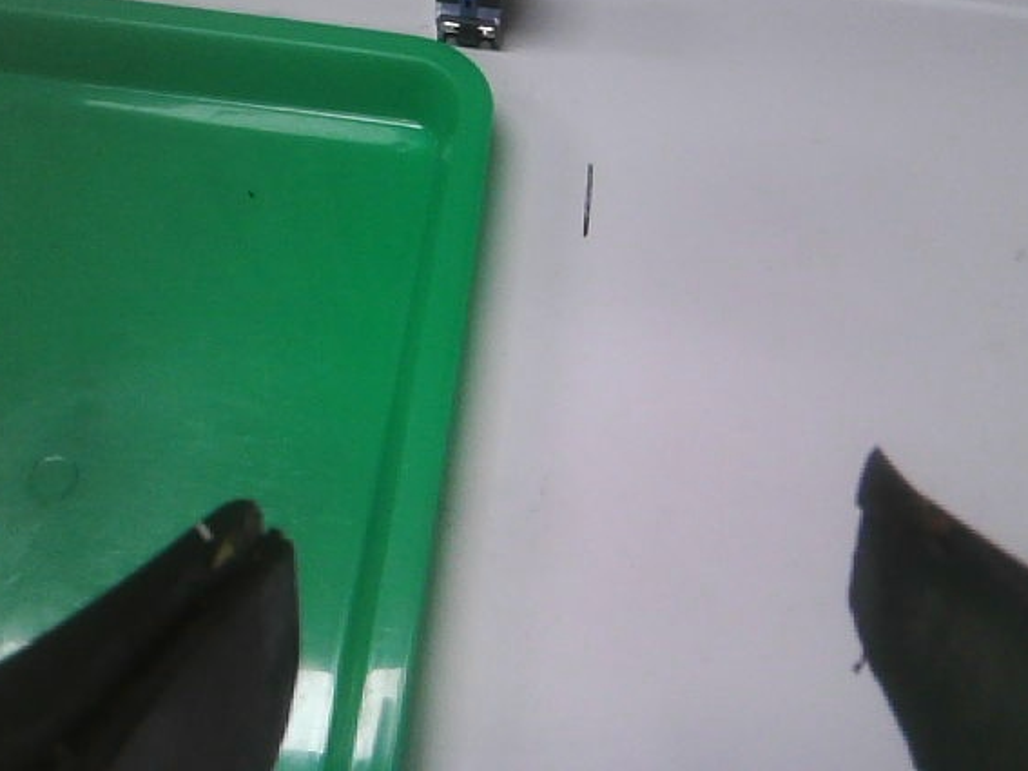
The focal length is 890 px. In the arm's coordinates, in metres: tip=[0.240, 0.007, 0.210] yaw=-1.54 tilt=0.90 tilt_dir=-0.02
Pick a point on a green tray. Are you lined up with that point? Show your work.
Green tray: at (156, 263)
Spot straight below the gripper: (536, 730)
Error right in the image ≈ -0.146 m
Error up in the image ≈ 0.163 m
Image right, in the arm's axes = (cos(yaw), sin(yaw)) = (cos(-1.54), sin(-1.54)) = (0.031, -1.000)
Image up, in the arm's axes = (-sin(yaw), cos(yaw)) = (1.000, 0.031)
Move = error right × image right + error up × image up = -0.146 × (0.031, -1.000) + 0.163 × (1.000, 0.031) = (0.158, 0.151) m
New position = tip + move = (0.240, 0.007) + (0.158, 0.151) = (0.398, 0.158) m
Distance to move = √(0.158² + 0.151²) = 0.219 m
Lined up (within 0.02 m)? 0.219 ≥ 0.02, so no
